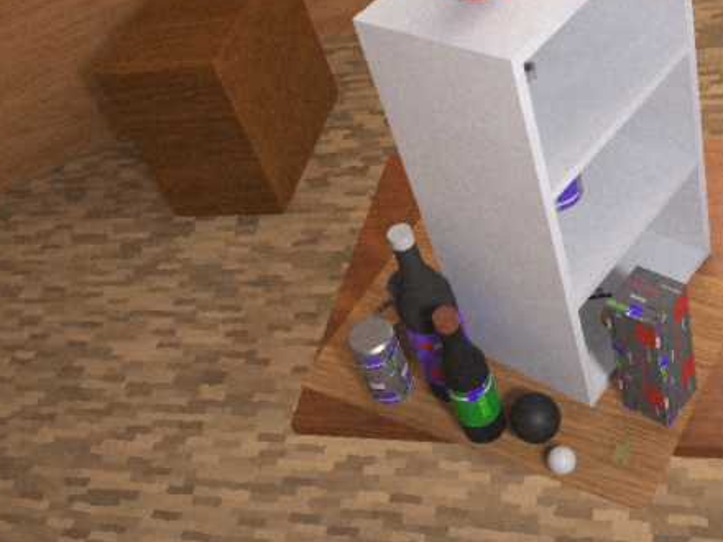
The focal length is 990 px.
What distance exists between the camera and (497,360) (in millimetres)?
1405

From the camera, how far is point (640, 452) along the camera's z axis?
123.9 cm

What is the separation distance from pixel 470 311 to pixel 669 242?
333 millimetres

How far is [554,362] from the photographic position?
1288 millimetres

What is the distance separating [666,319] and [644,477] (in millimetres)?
216

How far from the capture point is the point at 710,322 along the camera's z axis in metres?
1.340

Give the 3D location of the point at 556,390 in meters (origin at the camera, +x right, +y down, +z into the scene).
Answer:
(0.266, 0.163, 1.342)

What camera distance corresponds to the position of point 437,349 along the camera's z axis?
1.298 m

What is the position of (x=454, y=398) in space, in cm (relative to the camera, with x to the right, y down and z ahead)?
(11.9, 16.2, 126.1)

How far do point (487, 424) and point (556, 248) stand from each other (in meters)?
0.300

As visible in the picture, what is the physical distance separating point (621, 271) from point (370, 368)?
399 millimetres

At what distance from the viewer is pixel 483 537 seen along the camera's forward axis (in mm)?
2098

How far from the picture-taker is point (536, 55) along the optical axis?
1.231m

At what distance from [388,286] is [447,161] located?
36.7 centimetres

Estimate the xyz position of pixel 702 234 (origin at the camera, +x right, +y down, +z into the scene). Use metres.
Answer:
(0.487, -0.052, 1.388)

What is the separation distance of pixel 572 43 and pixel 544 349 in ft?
1.289

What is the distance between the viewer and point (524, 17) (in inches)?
37.99

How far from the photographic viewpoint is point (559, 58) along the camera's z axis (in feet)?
3.976
